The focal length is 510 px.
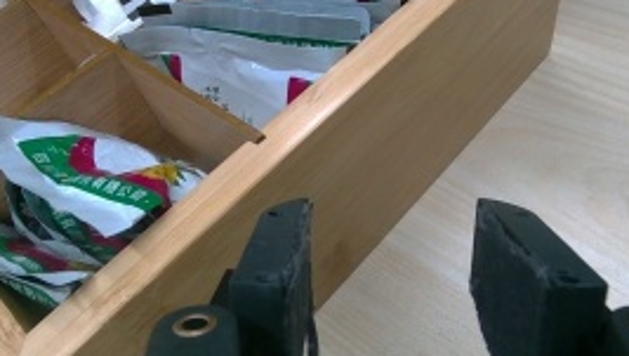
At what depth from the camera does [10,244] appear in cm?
15.1

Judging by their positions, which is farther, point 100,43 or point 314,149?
point 100,43

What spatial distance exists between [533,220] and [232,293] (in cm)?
5.2

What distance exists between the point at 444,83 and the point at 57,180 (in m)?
0.120

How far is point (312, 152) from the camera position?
135mm

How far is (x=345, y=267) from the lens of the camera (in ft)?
0.592

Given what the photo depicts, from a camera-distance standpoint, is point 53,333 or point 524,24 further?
point 524,24

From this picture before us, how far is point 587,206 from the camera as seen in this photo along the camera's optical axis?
0.597 ft

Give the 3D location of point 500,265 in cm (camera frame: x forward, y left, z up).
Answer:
(8.3, -3.1, -1.5)

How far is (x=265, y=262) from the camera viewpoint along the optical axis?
76mm

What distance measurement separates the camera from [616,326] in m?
0.063

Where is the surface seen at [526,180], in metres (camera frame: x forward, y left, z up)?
(0.195, -0.083, -0.001)

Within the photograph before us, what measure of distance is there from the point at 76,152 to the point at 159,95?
0.100 ft

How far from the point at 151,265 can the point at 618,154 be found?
0.176m

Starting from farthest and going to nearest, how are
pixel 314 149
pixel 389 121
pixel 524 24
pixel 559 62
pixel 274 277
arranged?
pixel 559 62, pixel 524 24, pixel 389 121, pixel 314 149, pixel 274 277

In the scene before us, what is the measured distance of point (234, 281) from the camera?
7.1 centimetres

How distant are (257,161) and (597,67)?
0.176 meters

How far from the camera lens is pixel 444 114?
0.597ft

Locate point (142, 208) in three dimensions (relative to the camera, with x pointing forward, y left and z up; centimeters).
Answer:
(11.9, 3.9, -0.7)

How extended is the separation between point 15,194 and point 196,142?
0.054 m

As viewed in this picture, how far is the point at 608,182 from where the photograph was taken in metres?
0.186

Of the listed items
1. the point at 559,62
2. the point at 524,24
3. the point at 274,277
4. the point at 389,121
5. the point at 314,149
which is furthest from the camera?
the point at 559,62
